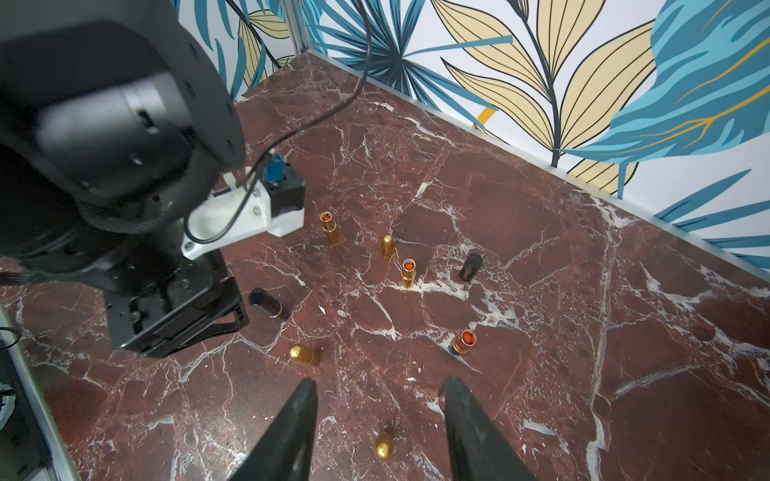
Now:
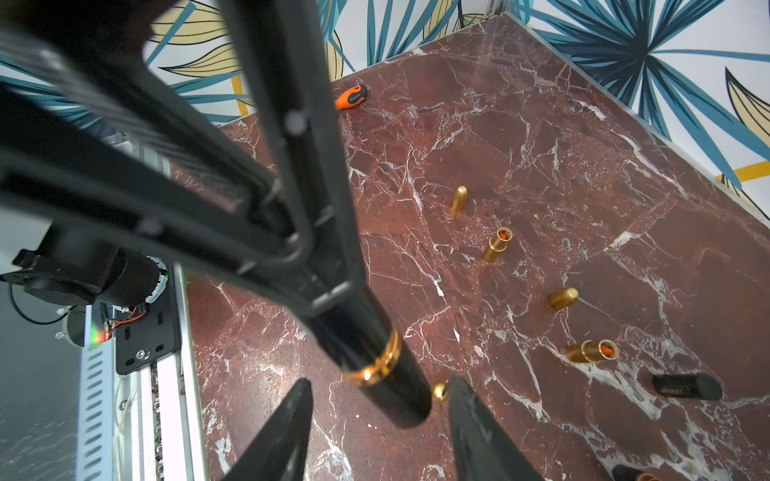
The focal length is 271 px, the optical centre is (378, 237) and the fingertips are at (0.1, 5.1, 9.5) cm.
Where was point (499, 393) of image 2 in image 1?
[363, 336]
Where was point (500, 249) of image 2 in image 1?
[332, 229]
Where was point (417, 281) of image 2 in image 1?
[281, 283]
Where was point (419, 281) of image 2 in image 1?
[283, 282]
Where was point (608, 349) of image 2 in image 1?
[410, 265]
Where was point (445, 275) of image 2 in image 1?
[303, 268]
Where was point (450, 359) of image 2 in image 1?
[321, 330]
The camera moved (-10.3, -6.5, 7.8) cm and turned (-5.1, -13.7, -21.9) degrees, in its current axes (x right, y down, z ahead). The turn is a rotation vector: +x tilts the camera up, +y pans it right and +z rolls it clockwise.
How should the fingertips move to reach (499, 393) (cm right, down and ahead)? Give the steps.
Match in image 1: (363, 336)
Lens distortion: small
Corrected for the turn = (363, 336) rotated by (5.1, 13.7, 21.9) degrees = (396, 310)
Parallax in x = 396 - 499 = -103 px
Pixels from centre = 396 - 378 = 18 px
Depth = (focal length × move right - pixels from centre × move ahead) / parallax = (271 × (-10.3) - 18 × 7.8) / (-103) = (-2791.3 - 140.4) / (-103) = -2931.7 / (-103) = 28.5 cm
Right of the camera ≈ 12.8 cm
Down from the camera ≈ 15.4 cm
From the fingertips = (right, down, depth) - fingertips = (12.8, 15.4, 28.5) - (0.1, 5.1, 9.5) = (12.7, 10.3, 19.0) cm
Would the fingertips close on that exact spot? no
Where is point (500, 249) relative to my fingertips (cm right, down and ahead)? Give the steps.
Match in image 1: (332, 229)
Lens distortion: small
Corrected for the turn = (332, 229) rotated by (5.1, 13.7, 21.9) degrees = (407, 201)
Parallax in x = 407 - 500 = -93 px
Pixels from centre = 407 - 378 = 29 px
Depth = (focal length × move right - pixels from centre × move ahead) / parallax = (271 × (-10.3) - 29 × 7.8) / (-93) = (-2791.3 - 226.2) / (-93) = -3017.5 / (-93) = 32.4 cm
Right of the camera = (x - centre x) × depth / focal length = (500 - 378) × 32.4 / 271 = 14.6 cm
Down from the camera = (y - centre y) × depth / focal length = (249 - 237) × 32.4 / 271 = 1.4 cm
From the fingertips = (right, down, depth) - fingertips = (14.6, 1.4, 32.4) - (0.1, 5.1, 9.5) = (14.5, -3.7, 22.9) cm
Would the fingertips close on that exact spot? no
